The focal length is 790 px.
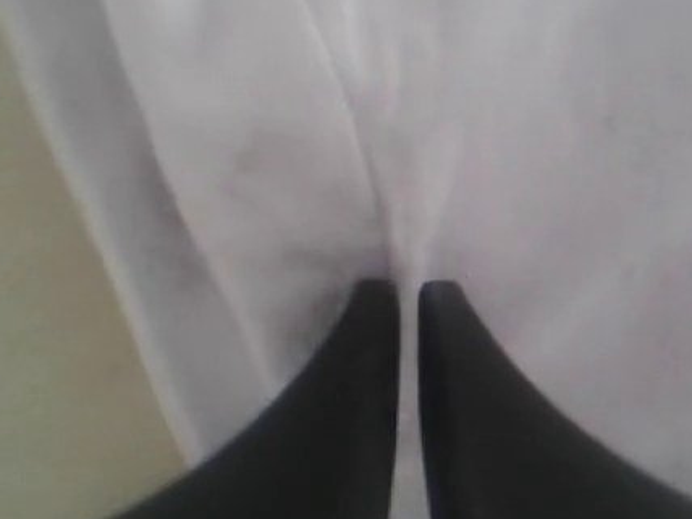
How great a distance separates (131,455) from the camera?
0.153 meters

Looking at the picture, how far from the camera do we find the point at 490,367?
0.098 meters

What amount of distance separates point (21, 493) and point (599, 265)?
0.364ft

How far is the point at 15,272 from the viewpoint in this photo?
142 mm

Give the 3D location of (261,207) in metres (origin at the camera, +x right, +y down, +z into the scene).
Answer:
(-0.014, -0.009, 0.133)

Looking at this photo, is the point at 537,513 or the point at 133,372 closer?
the point at 537,513

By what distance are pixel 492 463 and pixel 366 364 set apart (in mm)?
30

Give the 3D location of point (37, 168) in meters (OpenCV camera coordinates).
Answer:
(-0.051, -0.015, 0.138)

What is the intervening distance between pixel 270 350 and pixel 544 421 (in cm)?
6.5

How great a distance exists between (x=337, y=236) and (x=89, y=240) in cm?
4.2

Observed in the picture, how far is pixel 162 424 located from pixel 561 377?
0.073 metres

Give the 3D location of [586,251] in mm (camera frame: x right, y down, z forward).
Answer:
(44, -1, 143)

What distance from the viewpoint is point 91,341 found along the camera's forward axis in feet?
0.478

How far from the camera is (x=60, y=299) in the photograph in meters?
0.144

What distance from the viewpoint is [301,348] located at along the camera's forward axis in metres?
0.140

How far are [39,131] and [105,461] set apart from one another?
0.198 feet

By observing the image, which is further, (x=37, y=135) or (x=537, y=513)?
(x=37, y=135)

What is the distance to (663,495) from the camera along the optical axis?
0.228 ft

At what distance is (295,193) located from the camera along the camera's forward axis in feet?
0.436

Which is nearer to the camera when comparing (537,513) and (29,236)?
(537,513)

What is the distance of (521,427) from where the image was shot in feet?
0.273
